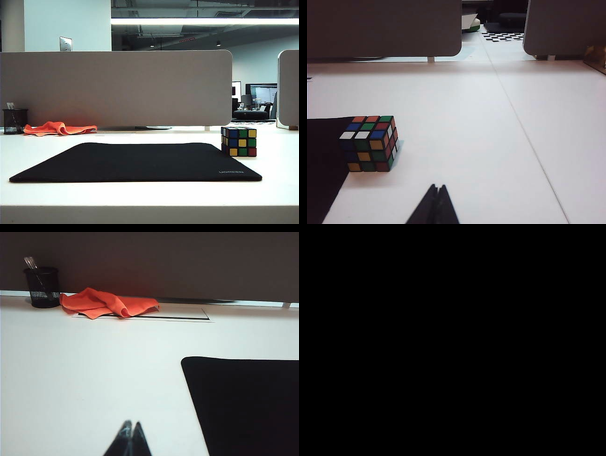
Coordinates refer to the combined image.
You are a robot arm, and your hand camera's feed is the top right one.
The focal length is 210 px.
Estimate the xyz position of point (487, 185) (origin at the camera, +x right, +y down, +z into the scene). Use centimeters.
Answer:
(3.6, 9.7, 27.8)

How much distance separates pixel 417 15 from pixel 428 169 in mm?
486

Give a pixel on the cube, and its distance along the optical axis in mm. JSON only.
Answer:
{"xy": [371, 143], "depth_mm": 273}

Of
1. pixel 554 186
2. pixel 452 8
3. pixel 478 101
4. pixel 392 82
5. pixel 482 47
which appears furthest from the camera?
pixel 482 47

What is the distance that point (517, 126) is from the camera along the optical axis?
1.286 feet

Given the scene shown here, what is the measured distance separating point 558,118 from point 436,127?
237 mm

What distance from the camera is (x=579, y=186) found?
10.88 inches

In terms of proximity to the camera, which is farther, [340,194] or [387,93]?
[387,93]

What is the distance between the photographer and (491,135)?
369 mm

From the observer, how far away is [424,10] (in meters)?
0.610

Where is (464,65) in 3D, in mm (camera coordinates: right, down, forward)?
(18, -147, 680)

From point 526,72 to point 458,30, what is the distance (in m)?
0.239

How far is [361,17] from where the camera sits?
0.617 metres

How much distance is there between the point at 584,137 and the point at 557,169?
0.104 metres

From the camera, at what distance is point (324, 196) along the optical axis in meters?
0.261

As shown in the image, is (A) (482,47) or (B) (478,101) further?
(A) (482,47)

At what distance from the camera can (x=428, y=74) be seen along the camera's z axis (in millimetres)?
620

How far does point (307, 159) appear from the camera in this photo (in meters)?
0.315
